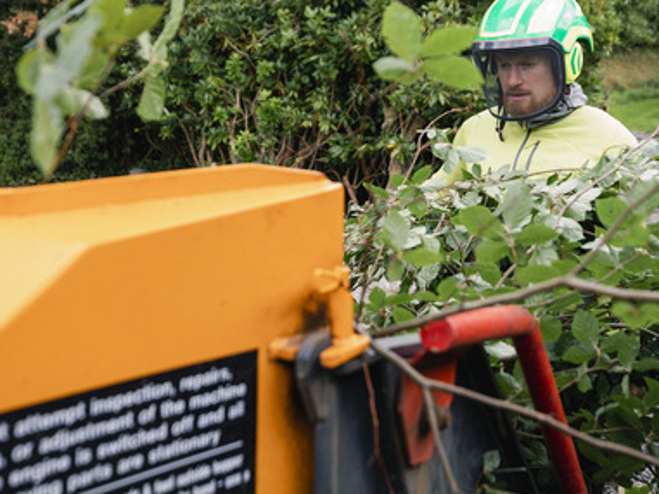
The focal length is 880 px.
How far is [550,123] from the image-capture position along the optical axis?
434 centimetres

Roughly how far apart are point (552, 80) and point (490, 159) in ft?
1.65

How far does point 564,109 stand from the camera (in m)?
4.33

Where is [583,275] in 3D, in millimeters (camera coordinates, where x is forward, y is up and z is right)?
(2170, -70, 626)

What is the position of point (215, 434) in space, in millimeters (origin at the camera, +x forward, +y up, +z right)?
(1256, -268, -163)

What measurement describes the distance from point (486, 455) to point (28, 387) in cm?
93

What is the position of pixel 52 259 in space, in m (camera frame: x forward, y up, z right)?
(1.04, -0.02, -0.33)

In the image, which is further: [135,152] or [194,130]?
[135,152]

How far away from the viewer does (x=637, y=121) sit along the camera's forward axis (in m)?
19.2

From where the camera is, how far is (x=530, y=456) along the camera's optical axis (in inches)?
82.5

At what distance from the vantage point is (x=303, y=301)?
4.45 feet

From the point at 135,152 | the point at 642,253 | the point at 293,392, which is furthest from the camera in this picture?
the point at 135,152

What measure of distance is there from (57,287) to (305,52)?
321 inches

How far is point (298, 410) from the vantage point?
136 cm

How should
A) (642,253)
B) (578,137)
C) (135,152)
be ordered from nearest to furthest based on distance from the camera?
(642,253), (578,137), (135,152)

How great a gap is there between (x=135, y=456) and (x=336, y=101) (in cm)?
794

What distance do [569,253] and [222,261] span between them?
129 centimetres

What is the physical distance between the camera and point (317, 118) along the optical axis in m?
8.83

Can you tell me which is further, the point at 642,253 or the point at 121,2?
the point at 642,253

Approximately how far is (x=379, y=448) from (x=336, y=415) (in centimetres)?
12

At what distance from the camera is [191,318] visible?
119cm

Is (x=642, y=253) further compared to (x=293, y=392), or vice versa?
(x=642, y=253)

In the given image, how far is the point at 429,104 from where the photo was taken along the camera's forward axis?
26.3ft
